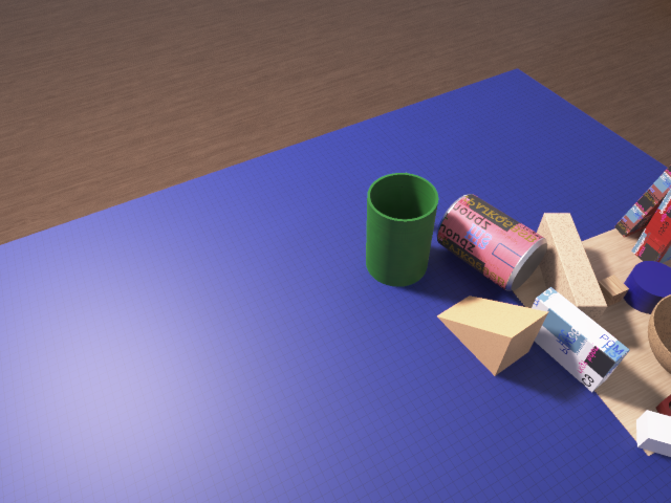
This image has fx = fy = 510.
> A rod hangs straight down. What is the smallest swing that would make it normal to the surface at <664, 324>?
54°
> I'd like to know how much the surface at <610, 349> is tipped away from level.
1°
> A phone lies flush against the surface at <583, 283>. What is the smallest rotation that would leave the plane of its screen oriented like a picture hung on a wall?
90°
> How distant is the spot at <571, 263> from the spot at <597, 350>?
11 cm
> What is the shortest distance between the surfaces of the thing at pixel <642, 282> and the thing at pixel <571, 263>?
5 cm
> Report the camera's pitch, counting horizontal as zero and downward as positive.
49°
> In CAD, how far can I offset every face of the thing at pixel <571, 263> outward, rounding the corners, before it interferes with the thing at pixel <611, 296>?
2 cm
